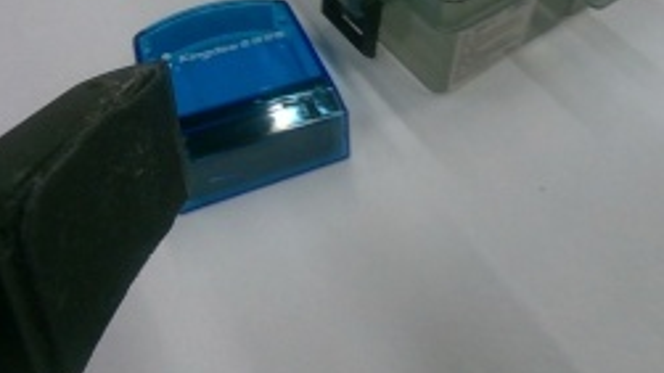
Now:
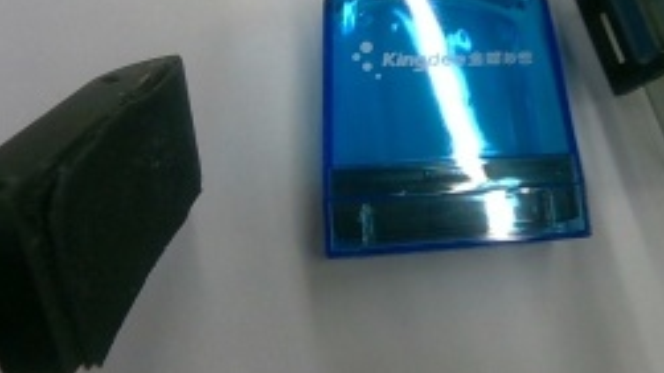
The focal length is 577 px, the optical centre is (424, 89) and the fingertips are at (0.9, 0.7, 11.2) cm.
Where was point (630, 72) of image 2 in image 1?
[365, 34]
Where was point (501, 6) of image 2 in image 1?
[257, 15]
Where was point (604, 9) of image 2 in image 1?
[340, 9]
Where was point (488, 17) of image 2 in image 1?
[249, 22]
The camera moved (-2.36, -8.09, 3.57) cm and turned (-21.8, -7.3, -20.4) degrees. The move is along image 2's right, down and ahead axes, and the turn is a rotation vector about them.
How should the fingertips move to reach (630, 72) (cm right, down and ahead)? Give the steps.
Match in image 1: (365, 34)
Lens distortion: small
Without the rotation = (365, 34) rotated by (21.8, 7.3, 20.4) degrees = (503, -209)
Parallax in y = -209 - 72 = -281 px
Pixels from centre = -209 - 89 = -298 px
Depth = (focal length * move down - pixels from centre * move ahead) / parallax = (577 * (-8.09) - (-298) * 3.57) / (-281) = (-4667.93 - (-1063.86)) / (-281) = -3604.07 / (-281) = 12.8 cm
Right of the camera = (x - centre x) * depth / focal length = (630 - 424) * 12.8 / 577 = 4.6 cm
Down from the camera = (y - centre y) * depth / focal length = (72 - 89) * 12.8 / 577 = -0.4 cm
From the fingertips = (right, down, depth) - fingertips = (4.6, -0.4, 12.8) - (0.9, 0.7, 11.2) = (3.7, -1.1, 1.6) cm
Would closing now pinch that exact spot? no
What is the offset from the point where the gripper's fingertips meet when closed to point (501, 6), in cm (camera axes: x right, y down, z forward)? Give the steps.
Match in image 1: (257, 15)
Lens distortion: small
Without the rotation = (257, 15) rotated by (21.8, 7.3, 20.4) degrees = (397, -273)
Parallax in y = -273 - 6 = -279 px
Pixels from centre = -273 - 89 = -362 px
Depth = (focal length * move down - pixels from centre * move ahead) / parallax = (577 * (-8.09) - (-362) * 3.57) / (-279) = (-4667.93 - (-1292.34)) / (-279) = -3375.59 / (-279) = 12.1 cm
Right of the camera = (x - centre x) * depth / focal length = (501 - 424) * 12.1 / 577 = 1.6 cm
Down from the camera = (y - centre y) * depth / focal length = (6 - 89) * 12.1 / 577 = -1.7 cm
From the fingertips = (right, down, depth) - fingertips = (1.6, -1.7, 12.1) - (0.9, 0.7, 11.2) = (0.7, -2.4, 0.9) cm
Would closing now pinch that exact spot? no
